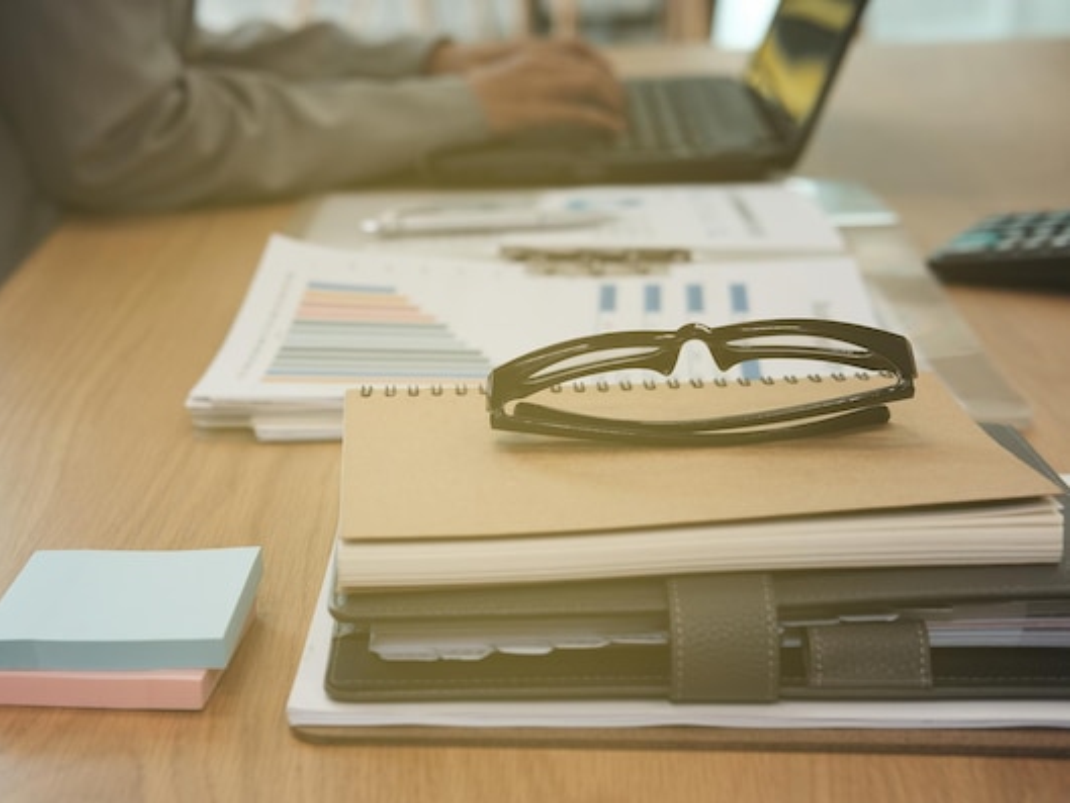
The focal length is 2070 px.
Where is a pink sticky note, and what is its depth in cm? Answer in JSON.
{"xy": [83, 688], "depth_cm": 62.6}
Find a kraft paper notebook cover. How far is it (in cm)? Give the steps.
Pixel: (676, 496)
Opposite edges: (342, 496), (1052, 490)
Apparent size = sqrt((1052 - 342)^2 + (496 - 490)^2) = 710 px
True size ≈ 21.1 cm
Depth = focal length * true size / apparent size = 2070 * 21.1 / 710 = 61.5 cm
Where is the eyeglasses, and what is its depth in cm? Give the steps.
Pixel: (702, 421)
Opposite edges: (488, 397), (913, 373)
Apparent size = sqrt((913 - 488)^2 + (397 - 373)^2) = 426 px
True size ≈ 13.4 cm
Depth = focal length * true size / apparent size = 2070 * 13.4 / 426 = 65.1 cm
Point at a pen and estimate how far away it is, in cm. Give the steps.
Pixel: (474, 219)
Opposite edges: (363, 223), (609, 215)
Apparent size = sqrt((609 - 363)^2 + (223 - 215)^2) = 246 px
True size ≈ 11.7 cm
Depth = focal length * true size / apparent size = 2070 * 11.7 / 246 = 98.5 cm
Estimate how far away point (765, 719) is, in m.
0.609
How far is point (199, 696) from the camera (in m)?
0.624
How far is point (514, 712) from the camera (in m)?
0.616
